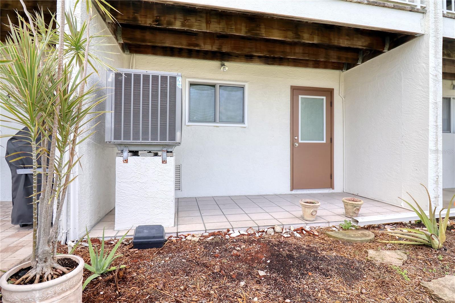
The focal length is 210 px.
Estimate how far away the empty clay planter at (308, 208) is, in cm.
265.6
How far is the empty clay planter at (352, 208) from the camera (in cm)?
277.1
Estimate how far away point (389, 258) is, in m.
1.939
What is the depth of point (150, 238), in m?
2.033
